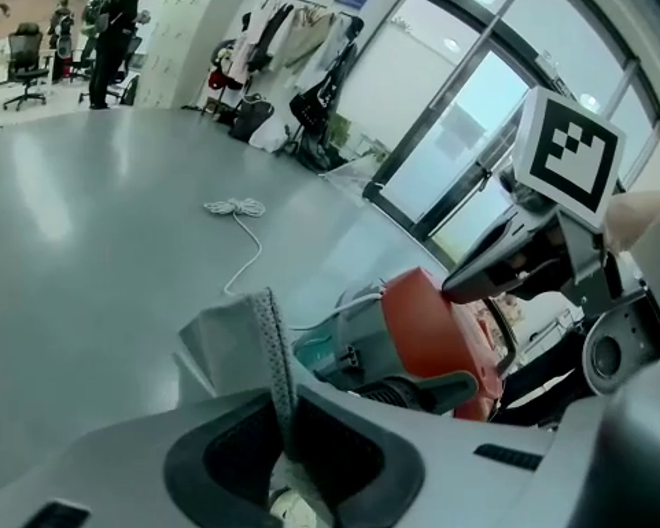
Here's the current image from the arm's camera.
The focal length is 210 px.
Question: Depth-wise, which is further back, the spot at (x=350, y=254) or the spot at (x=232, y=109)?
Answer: the spot at (x=232, y=109)

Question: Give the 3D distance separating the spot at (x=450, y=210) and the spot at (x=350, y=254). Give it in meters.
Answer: 1.97 meters

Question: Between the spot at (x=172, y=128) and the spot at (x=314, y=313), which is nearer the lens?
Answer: the spot at (x=314, y=313)

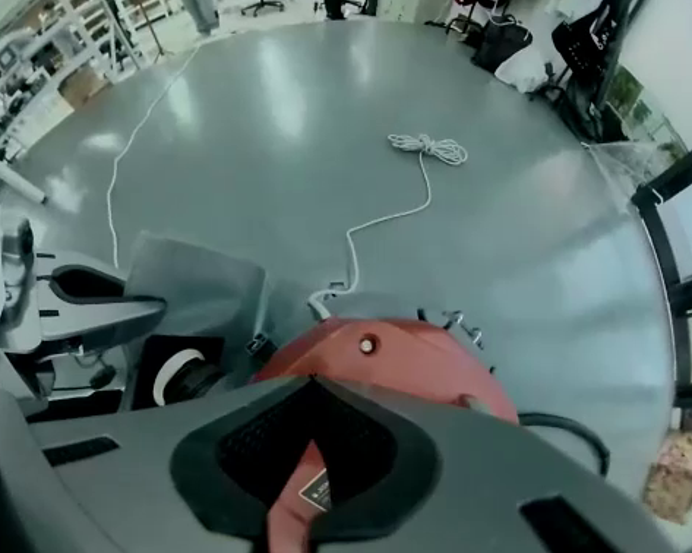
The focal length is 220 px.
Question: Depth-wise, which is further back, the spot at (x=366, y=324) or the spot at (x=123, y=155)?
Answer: the spot at (x=123, y=155)

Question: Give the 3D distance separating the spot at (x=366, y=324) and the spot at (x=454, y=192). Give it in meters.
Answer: 0.74 meters

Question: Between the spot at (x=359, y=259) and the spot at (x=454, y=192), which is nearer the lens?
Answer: the spot at (x=359, y=259)

